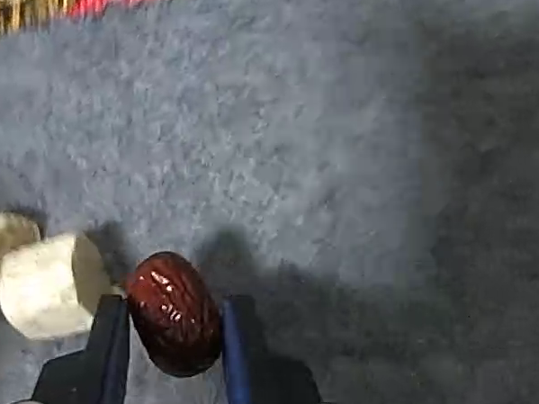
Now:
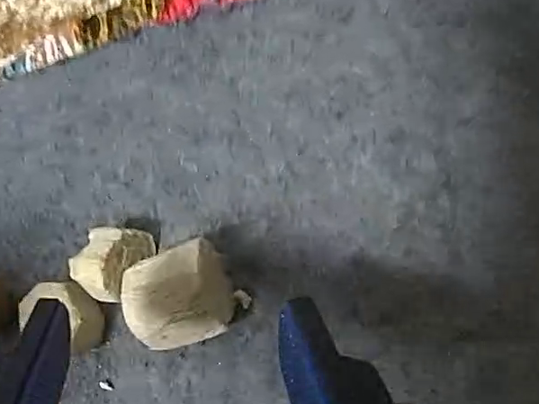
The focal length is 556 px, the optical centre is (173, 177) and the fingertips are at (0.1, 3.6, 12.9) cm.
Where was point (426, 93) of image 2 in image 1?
[318, 107]
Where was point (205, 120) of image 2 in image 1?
[100, 116]
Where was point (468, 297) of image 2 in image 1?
[339, 316]
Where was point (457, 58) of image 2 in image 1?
[354, 74]
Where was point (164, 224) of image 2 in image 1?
[50, 216]
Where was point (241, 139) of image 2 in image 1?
[131, 139]
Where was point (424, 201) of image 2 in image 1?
[303, 214]
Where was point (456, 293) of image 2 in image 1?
[327, 311]
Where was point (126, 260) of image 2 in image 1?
[7, 248]
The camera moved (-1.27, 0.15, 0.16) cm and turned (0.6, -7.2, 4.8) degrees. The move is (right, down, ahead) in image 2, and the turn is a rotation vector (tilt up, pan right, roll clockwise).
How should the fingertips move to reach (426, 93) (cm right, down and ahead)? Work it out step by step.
Same point in image 1: (318, 107)
Lens distortion: too large to triangulate
Estimated depth ≈ 13.3 cm
Right of the camera ≈ 6.6 cm
Down from the camera ≈ -2.2 cm
Offset = (right, down, depth) - fingertips = (6.6, -2.2, 13.3) - (0.1, 3.6, 12.9) = (6.5, -5.8, 0.4) cm
Between the fingers? no
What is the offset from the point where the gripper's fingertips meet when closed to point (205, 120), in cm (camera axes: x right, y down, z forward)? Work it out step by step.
Same point in image 1: (100, 116)
Lens distortion: small
Corrected for the turn = (100, 116) rotated by (-0.6, 7.2, -4.8) degrees = (166, 126)
Disparity in x = 166 - 205 = -39 px
Pixels from centre = 166 - 173 = -7 px
Depth = (focal length · move right - pixels from centre · move ahead) / disparity = (556 · (-1.27) - (-7) · 0.16) / (-39) = (-706.12 - (-1.12)) / (-39) = -705 / (-39) = 18.1 cm
Right of the camera = (x - centre x) · depth / focal length = (205 - 173) · 18.1 / 556 = 1.0 cm
Down from the camera = (y - centre y) · depth / focal length = (120 - 177) · 18.1 / 556 = -1.9 cm
Offset = (right, down, depth) - fingertips = (1.0, -1.9, 18.1) - (0.1, 3.6, 12.9) = (0.9, -5.5, 5.2) cm
Between the fingers? no
